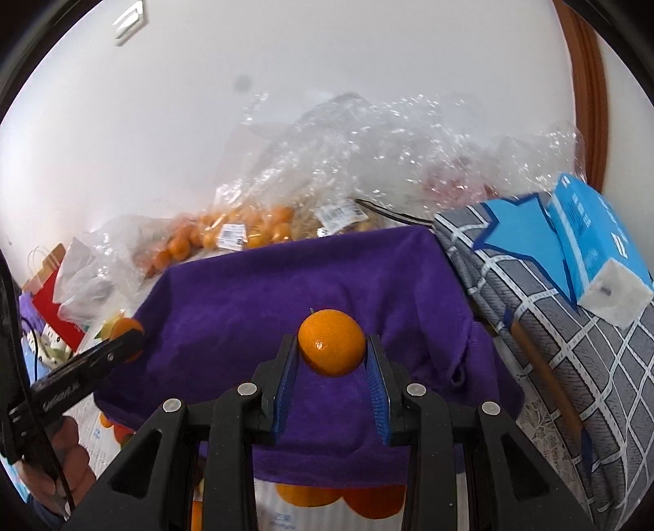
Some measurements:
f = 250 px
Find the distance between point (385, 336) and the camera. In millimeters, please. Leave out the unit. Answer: 188
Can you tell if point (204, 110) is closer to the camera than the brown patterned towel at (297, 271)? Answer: Brown patterned towel not visible
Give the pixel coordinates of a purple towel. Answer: (245, 311)
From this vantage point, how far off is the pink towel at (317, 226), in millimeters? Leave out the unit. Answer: Pink towel not found
